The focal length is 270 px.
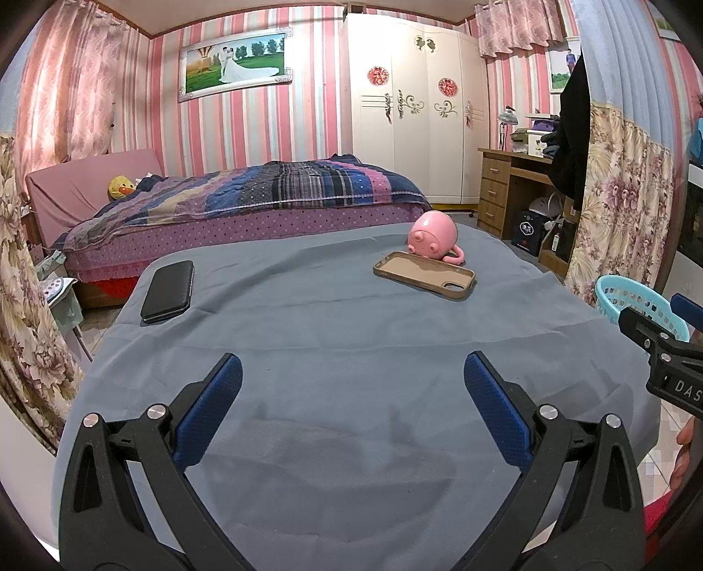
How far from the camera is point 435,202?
2711mm

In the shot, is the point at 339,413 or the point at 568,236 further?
the point at 568,236

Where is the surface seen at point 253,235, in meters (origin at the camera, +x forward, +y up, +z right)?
(1.127, 0.193, -0.429)

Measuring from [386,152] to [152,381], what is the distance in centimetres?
259.9

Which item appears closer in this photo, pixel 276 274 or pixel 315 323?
pixel 315 323

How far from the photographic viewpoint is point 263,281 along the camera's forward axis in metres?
0.39

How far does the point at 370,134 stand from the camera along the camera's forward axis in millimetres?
2273

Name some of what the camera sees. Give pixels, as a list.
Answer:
- basket (632, 303)

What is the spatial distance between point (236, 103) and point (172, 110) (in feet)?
2.64

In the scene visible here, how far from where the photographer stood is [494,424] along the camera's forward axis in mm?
75

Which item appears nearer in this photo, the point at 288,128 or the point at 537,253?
the point at 537,253

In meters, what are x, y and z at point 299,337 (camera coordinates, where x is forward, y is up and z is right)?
(0.286, -0.063, -0.056)

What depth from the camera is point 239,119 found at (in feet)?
8.01

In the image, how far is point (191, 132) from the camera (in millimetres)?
2355

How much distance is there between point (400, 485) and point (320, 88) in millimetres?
3268

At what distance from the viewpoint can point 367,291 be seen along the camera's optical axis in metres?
0.37

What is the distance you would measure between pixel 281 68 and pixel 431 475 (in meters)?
3.33

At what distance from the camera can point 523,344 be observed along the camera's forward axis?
253 millimetres
